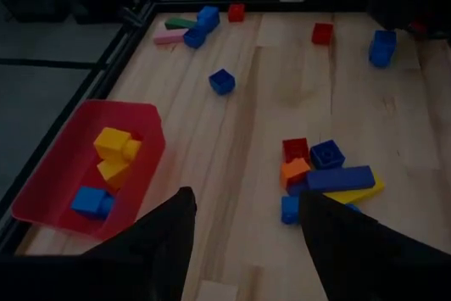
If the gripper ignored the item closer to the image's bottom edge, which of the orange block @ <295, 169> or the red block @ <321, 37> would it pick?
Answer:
The red block.
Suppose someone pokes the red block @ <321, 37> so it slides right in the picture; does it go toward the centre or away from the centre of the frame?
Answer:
Away from the centre.
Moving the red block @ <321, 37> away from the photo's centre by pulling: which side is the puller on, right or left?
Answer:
Right.
